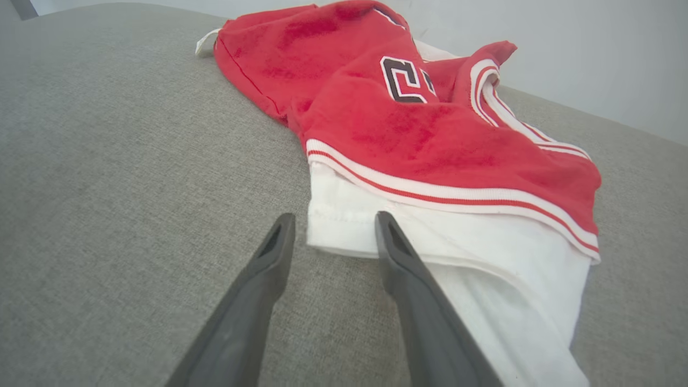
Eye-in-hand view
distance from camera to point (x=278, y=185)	153 mm.
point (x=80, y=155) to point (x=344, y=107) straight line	172 mm.
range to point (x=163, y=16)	340 mm.
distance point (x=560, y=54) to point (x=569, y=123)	283 mm.
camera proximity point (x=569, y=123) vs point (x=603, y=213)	Point (x=603, y=213).
